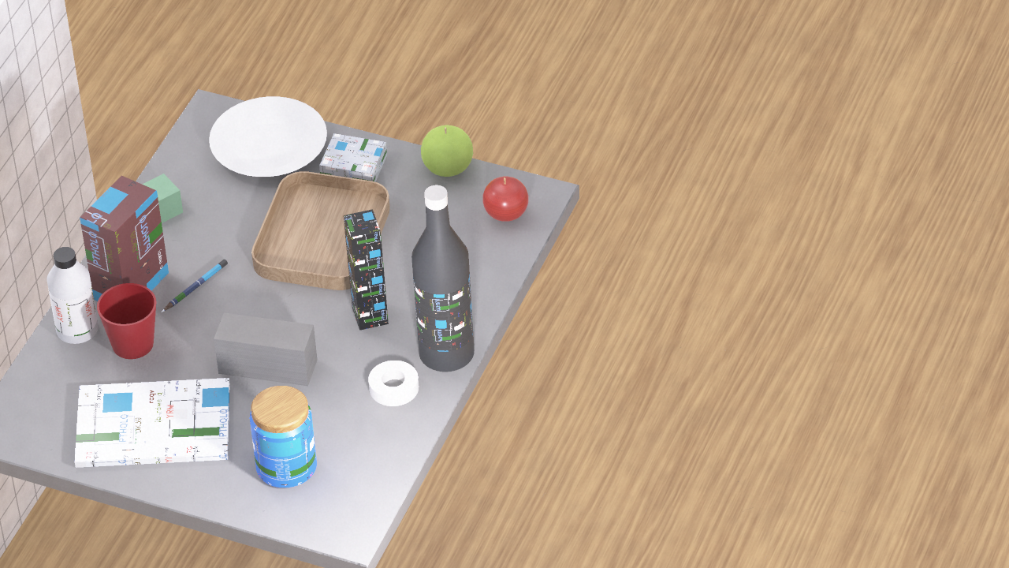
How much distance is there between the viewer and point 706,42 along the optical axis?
6.342 m

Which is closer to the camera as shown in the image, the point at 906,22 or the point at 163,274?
the point at 163,274

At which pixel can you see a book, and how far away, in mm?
(152, 423), 4787 mm

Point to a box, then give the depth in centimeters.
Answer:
(124, 237), 486.0 centimeters

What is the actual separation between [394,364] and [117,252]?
1.340 feet

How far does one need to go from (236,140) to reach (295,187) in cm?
13.4

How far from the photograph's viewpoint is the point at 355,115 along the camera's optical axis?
6239mm

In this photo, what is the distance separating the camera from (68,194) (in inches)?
214.82

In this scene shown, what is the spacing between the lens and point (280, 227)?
5055 millimetres

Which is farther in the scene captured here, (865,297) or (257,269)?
(865,297)

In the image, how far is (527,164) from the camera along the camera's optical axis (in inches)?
241.56

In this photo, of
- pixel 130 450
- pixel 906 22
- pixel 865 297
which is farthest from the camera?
pixel 906 22

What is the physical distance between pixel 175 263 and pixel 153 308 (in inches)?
7.27

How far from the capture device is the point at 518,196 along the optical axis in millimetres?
5015

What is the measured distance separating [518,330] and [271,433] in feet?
4.164

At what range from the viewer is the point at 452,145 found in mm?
5073

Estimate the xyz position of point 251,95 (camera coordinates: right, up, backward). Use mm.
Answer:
(-448, 333, -6286)

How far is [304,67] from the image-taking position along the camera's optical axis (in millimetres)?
6333

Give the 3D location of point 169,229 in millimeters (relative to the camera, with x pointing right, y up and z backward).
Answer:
(-477, 78, -5065)
